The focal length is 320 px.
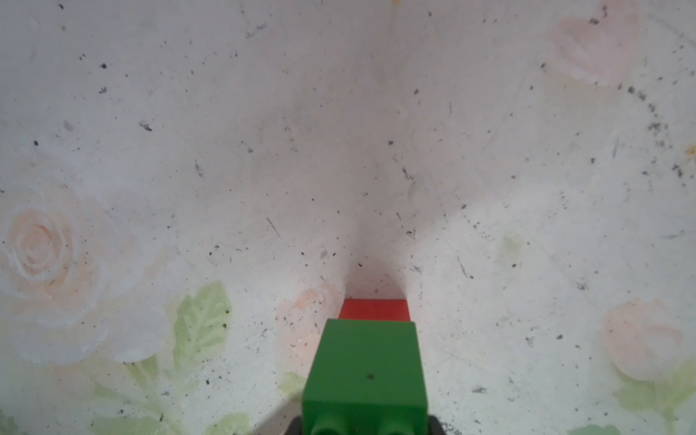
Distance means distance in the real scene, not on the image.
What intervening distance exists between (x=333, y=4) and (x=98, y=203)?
146mm

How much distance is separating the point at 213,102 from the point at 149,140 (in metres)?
0.037

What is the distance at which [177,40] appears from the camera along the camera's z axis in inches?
6.24

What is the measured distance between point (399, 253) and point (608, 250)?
0.098 metres

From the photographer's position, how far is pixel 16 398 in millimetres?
190

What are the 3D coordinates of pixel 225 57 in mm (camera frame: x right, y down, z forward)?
(-55, -67, 157)

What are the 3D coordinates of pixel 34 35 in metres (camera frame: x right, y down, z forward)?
(-0.145, -0.078, 0.166)

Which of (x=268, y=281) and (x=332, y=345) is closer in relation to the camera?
(x=332, y=345)

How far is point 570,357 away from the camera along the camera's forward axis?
0.150 metres

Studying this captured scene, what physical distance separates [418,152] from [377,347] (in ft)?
0.285

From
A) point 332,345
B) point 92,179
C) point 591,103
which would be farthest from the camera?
point 92,179

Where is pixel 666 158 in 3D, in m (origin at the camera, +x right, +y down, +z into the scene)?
(0.141, -0.024, 0.137)

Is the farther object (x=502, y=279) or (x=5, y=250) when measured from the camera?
(x=5, y=250)

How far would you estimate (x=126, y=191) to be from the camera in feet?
0.554

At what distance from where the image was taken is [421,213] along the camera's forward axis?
15.3 centimetres

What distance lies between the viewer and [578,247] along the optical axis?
0.145 meters

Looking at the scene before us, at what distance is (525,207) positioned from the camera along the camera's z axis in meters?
0.146

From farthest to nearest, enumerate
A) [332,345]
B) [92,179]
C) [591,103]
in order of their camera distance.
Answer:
[92,179]
[591,103]
[332,345]

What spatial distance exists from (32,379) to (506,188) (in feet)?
0.903

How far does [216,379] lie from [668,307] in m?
0.231

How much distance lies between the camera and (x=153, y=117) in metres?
0.164

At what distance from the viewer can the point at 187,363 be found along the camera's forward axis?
175 mm

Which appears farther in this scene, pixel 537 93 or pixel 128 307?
pixel 128 307
